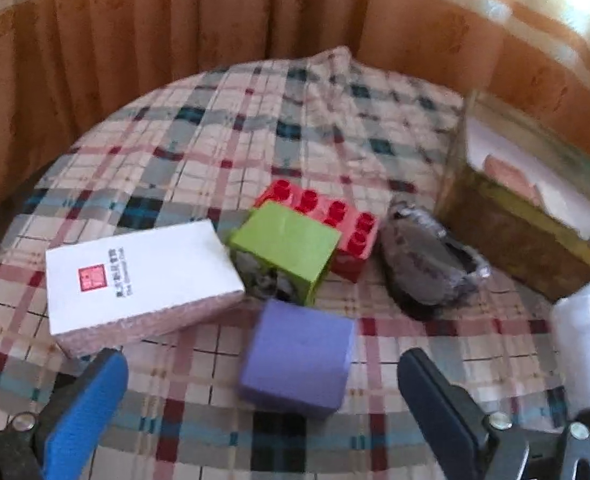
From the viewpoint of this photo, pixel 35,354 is 0.10 m away.
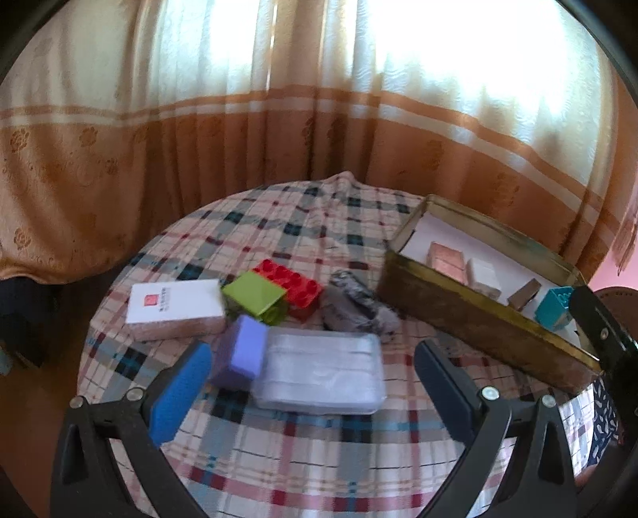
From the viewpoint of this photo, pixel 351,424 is 0.13 m away.
